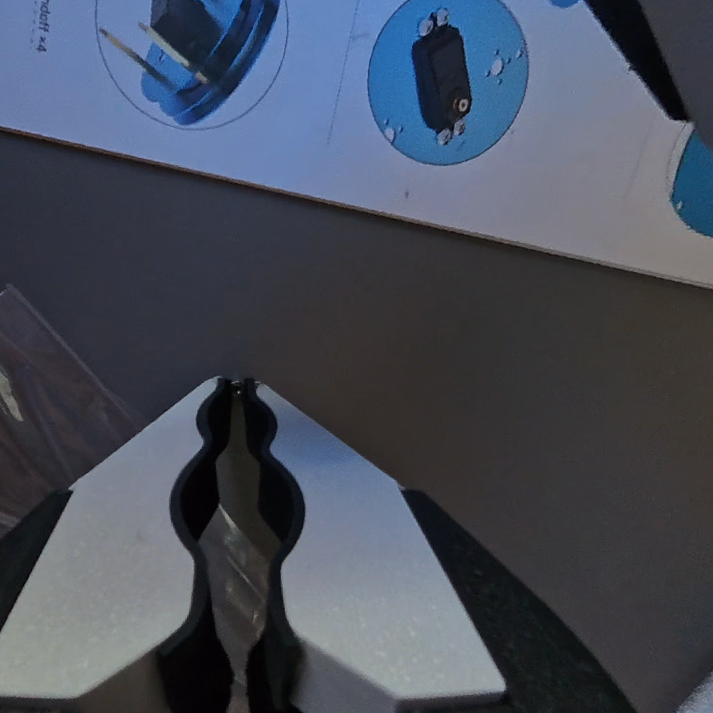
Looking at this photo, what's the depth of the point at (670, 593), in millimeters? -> The camera is 185mm from the point at (670, 593).
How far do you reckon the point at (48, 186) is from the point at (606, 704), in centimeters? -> Around 15.5cm, point to point.
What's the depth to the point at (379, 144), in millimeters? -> Looks like 155mm.
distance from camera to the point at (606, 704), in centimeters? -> Close to 6.4cm.
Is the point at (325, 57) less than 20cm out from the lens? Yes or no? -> Yes
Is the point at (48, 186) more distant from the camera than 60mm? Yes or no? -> Yes
